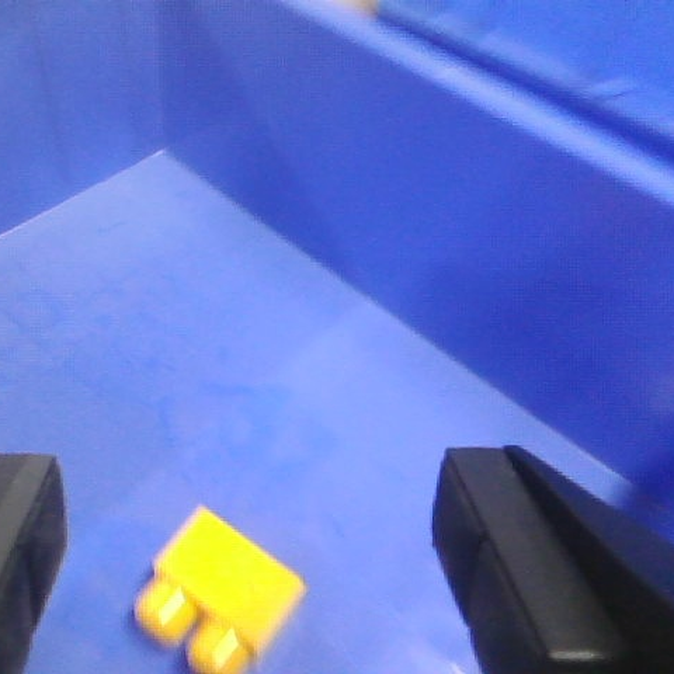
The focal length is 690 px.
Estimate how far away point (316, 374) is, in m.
0.421
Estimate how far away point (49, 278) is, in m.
0.466
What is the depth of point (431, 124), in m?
0.347
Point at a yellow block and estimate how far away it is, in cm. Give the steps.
Pixel: (215, 582)
Edges: (157, 557), (270, 641)
Span in the image = √((270 − 157)² + (641 − 557)²) = 141 px
Actual span ≈ 6.1 cm
Depth = focal length × actual span ÷ span in the image = 690 × 6.1 ÷ 141 = 29.9 cm
